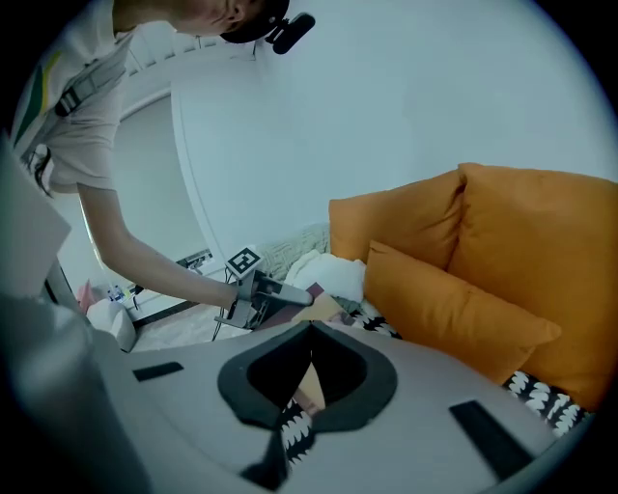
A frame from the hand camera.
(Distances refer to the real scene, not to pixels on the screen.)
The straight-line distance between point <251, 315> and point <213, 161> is 57.7 inches.
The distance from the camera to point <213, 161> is 42.9 inches.
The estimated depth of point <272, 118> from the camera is 42.2 inches.
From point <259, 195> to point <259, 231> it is 14.0 inches.
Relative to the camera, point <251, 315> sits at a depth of 10.0 inches.
